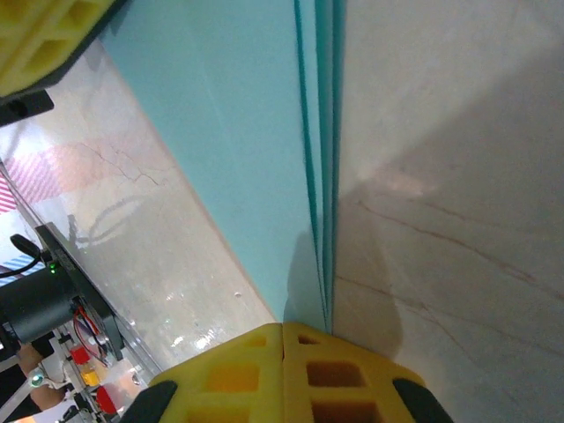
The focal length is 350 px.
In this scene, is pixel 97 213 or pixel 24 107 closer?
pixel 24 107

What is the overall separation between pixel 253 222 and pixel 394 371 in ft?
0.14

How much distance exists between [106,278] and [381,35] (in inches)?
10.29

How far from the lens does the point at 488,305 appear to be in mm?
51

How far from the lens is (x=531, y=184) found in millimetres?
41

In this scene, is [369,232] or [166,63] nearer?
[369,232]

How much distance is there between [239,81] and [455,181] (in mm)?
44

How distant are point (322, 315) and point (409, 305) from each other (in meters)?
0.02

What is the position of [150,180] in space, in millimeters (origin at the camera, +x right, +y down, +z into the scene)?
(-46, -12, 124)

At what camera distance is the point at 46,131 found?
0.21m

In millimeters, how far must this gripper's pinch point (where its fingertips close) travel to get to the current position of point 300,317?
12

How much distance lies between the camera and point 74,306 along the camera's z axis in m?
0.35

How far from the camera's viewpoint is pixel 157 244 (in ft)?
0.47

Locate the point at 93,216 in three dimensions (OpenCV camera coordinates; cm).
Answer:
(-11.0, 0.2, 20.6)

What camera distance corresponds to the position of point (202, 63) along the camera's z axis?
0.246 ft

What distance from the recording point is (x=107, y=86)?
0.12 meters

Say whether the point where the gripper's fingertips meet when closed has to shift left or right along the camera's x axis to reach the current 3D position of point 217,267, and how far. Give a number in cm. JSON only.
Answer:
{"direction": "left", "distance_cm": 2.1}

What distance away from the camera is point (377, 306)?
2.65 inches

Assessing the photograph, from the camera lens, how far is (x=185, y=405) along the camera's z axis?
0.187ft

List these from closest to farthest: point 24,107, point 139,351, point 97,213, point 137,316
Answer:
1. point 24,107
2. point 97,213
3. point 137,316
4. point 139,351

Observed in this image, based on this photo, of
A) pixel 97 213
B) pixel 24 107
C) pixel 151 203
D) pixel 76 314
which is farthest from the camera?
pixel 76 314

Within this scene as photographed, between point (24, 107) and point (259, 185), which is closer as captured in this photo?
point (259, 185)

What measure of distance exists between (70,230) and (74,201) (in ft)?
0.24

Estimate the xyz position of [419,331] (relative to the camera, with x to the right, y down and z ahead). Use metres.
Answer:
(0.026, 0.022, 0.062)

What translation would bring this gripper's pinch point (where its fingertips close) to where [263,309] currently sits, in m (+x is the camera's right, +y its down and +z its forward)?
(-0.006, -0.007, 0.007)

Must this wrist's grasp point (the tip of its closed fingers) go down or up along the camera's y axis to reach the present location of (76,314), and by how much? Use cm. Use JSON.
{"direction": "down", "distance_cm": 6.9}

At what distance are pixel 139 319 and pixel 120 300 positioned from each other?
3.2 centimetres
